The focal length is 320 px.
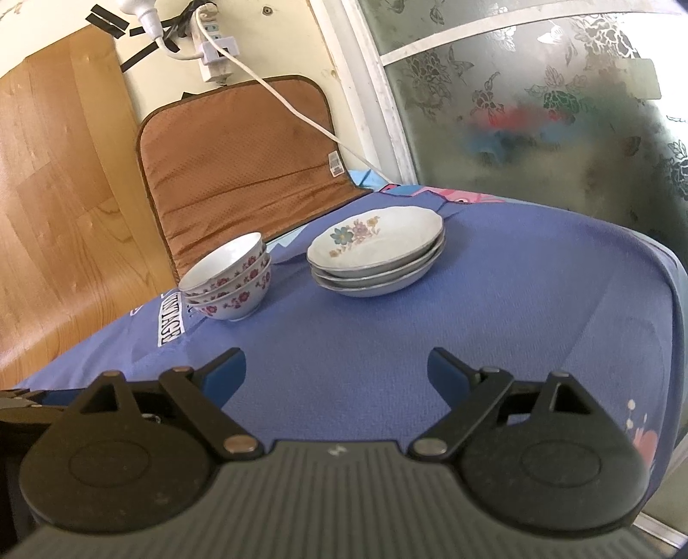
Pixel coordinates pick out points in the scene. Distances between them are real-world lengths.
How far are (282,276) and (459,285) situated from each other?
6.96 inches

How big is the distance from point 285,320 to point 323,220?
0.246 metres

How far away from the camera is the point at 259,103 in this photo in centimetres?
49.9

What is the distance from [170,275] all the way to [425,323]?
0.457 metres

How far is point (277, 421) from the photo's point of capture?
163mm

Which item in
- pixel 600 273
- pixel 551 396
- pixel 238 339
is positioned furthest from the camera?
pixel 238 339

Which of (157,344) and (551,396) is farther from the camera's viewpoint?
(157,344)

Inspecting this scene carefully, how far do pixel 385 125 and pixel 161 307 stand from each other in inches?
21.23

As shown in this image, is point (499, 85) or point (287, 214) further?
point (287, 214)

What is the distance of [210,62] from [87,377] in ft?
1.605

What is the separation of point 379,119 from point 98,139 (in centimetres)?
54.0

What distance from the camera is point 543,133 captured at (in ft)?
1.157

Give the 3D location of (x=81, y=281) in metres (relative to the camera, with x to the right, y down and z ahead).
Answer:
(-0.445, 0.011, 0.434)

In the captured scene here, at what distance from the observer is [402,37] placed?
451 millimetres

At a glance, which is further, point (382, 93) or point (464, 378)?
point (382, 93)

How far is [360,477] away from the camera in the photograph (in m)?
0.047

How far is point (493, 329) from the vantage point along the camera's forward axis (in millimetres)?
173

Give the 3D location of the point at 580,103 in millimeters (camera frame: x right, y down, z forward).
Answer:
(314, -219, 272)

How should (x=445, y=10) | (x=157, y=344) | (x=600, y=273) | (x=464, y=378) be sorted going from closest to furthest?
(x=464, y=378) < (x=600, y=273) < (x=157, y=344) < (x=445, y=10)

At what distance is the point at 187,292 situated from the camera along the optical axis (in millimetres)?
247

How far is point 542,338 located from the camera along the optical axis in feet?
0.499

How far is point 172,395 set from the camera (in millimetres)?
71

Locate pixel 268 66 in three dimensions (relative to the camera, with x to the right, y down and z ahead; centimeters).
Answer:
(-12.7, -40.0, 50.8)
